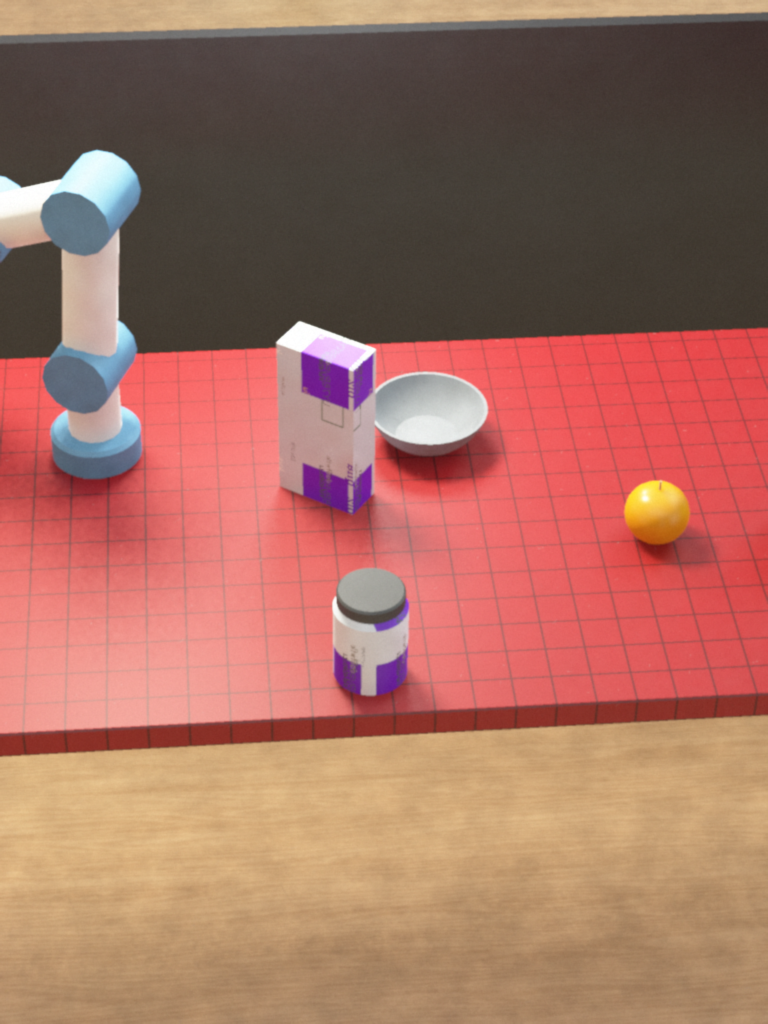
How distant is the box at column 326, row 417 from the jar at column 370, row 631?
around 0.28 m
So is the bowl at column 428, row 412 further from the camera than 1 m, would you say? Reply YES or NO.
YES
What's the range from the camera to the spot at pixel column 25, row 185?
around 2.67 m
